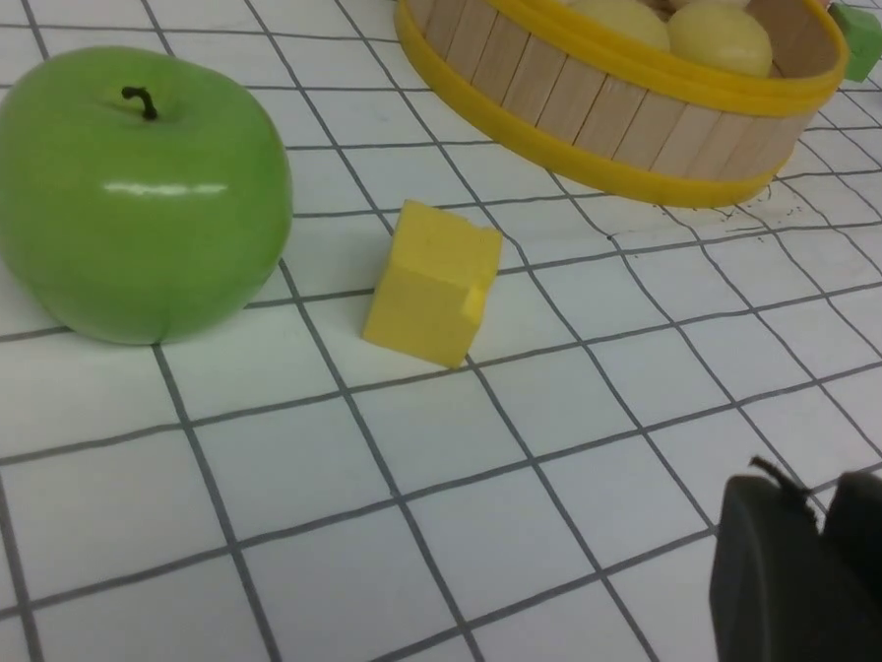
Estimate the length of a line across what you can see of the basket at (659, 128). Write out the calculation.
Physical size ≈ 18.9 cm
Opposite edges: (420, 75), (838, 86)
Apparent size = √((838 - 420)² + (86 - 75)²) = 418 px
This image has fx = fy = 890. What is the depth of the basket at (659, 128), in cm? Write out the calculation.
Depth = focal length · physical size / apparent size = 890 · 18.9 / 418 = 40.2 cm
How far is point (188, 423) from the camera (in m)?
0.241
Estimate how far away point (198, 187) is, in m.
0.219
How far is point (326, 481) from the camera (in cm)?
24.2
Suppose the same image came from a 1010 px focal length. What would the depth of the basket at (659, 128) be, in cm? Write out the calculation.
Depth = focal length · physical size / apparent size = 1010 · 18.9 / 418 = 45.7 cm
